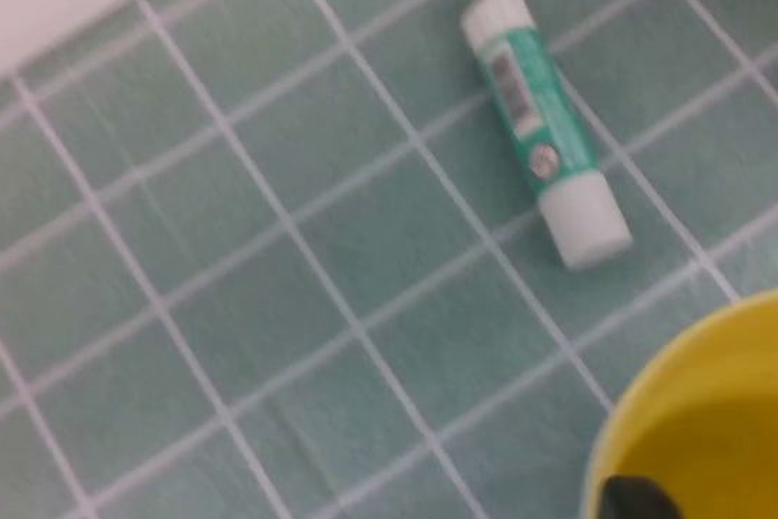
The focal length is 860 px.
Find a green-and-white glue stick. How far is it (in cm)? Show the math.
Location: (547, 129)
Endpoints: (513, 141), (573, 114)
Size in the image = √((573 - 513)² + (141 - 114)²) = 66 px
Physical size ≈ 2.0 cm
Depth = focal length · physical size / size in the image = 860 · 2.0 / 66 = 26.1 cm
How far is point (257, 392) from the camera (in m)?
0.274
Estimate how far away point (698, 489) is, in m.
0.217
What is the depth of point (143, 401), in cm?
27.6
